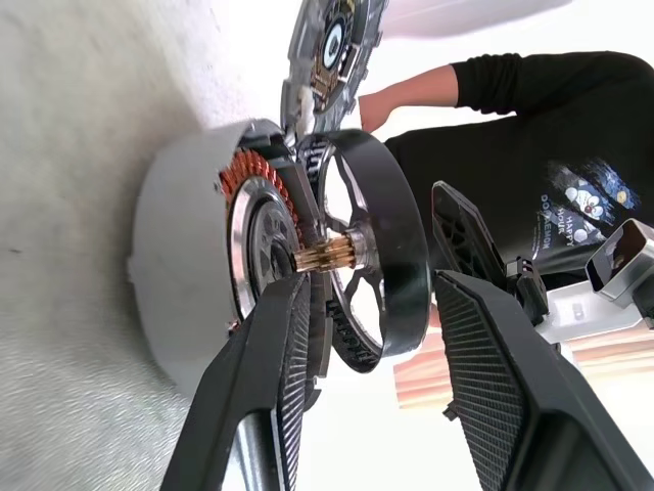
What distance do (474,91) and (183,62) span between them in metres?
0.79

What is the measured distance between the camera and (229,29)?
0.18 metres

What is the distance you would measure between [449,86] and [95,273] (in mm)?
820

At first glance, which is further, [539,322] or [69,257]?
[539,322]

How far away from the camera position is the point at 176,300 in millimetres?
99

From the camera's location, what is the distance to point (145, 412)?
0.10 m

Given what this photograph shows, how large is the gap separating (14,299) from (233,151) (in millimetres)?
59

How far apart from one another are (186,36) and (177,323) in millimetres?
106

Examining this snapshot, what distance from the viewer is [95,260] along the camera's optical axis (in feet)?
0.31

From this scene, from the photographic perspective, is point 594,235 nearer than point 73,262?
No

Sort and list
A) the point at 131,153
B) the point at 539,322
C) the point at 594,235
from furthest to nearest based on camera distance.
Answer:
the point at 594,235
the point at 539,322
the point at 131,153

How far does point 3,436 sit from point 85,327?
0.03m

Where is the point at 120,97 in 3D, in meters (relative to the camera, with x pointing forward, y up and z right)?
(0.107, 0.040, -0.056)

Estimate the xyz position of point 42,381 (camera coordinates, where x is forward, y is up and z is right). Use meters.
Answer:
(0.077, -0.026, -0.055)

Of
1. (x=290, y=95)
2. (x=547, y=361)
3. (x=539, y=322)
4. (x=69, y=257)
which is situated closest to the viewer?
(x=547, y=361)

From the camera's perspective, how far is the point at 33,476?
0.07 meters

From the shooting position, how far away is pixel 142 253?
10.1cm

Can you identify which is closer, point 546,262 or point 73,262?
point 73,262

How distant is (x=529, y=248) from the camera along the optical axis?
73.7 centimetres

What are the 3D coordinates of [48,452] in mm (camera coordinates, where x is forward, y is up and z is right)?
(76, -40, -54)

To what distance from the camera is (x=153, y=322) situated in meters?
0.10

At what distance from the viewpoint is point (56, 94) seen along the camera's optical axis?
87 mm

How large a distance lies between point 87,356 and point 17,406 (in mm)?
18
